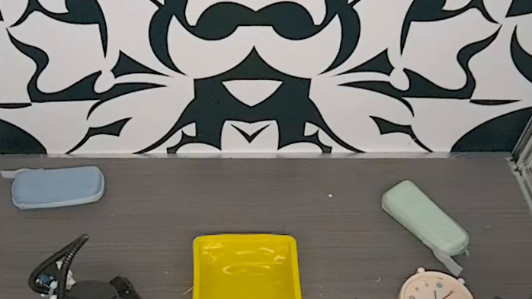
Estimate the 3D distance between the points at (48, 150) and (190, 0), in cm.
48.4
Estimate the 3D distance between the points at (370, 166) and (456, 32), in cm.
32.3
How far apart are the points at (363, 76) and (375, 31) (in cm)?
9.8
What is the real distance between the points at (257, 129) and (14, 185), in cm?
51.2
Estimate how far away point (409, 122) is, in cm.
122.9
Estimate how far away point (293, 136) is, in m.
1.241
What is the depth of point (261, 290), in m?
1.043
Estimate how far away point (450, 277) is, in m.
1.010
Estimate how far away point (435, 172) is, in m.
1.265
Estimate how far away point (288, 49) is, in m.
1.088
